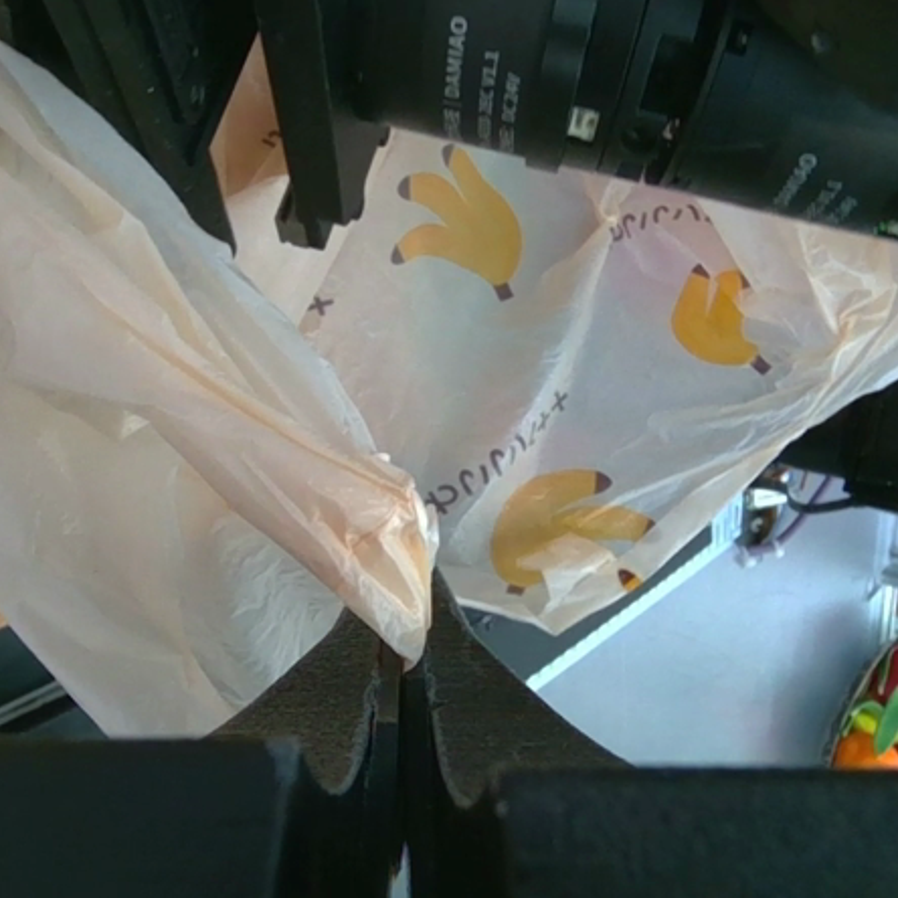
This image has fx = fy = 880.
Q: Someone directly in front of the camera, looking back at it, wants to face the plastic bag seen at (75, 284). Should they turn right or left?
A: right
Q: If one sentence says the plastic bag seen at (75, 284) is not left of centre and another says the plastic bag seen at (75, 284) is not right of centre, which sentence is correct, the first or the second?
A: the second
